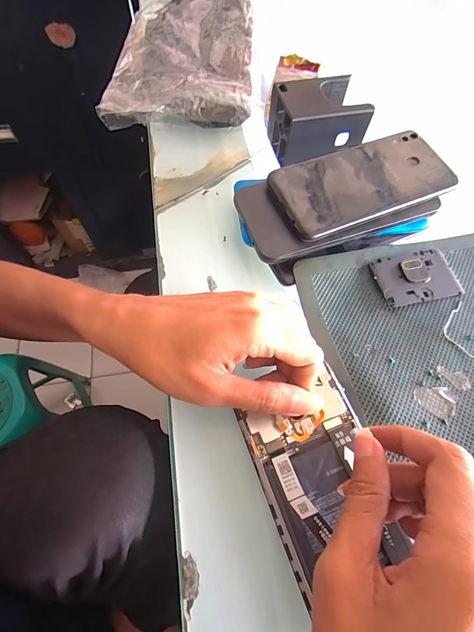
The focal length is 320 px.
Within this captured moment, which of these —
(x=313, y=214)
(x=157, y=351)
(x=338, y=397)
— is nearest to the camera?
(x=157, y=351)

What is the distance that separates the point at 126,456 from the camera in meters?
0.198

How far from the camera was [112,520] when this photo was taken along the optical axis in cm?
18.2

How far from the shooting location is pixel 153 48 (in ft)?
1.235

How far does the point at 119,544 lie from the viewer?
0.184 metres

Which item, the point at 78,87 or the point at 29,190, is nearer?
the point at 78,87

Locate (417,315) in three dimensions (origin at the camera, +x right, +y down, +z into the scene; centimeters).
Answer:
(14.2, 0.0, 25.1)

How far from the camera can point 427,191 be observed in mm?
263

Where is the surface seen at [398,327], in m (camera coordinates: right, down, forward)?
(0.125, 0.009, 0.247)

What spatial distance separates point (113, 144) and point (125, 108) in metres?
0.767

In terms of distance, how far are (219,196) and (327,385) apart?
0.204 meters

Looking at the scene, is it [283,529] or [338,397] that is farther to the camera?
[338,397]

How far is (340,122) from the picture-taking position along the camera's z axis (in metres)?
0.290

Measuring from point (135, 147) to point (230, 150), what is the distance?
835mm

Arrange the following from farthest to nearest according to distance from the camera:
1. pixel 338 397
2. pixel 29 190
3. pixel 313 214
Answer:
1. pixel 29 190
2. pixel 313 214
3. pixel 338 397

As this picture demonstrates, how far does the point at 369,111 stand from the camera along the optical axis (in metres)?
0.285

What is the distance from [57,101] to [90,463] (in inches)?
38.25

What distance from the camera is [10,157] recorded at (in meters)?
0.939

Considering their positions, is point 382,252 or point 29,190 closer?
point 382,252

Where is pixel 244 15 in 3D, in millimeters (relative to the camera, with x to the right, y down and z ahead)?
(9, -392, 415)

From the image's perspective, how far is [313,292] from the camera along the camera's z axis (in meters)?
0.257

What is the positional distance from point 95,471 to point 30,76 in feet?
3.173

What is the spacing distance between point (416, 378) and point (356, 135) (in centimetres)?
23.1
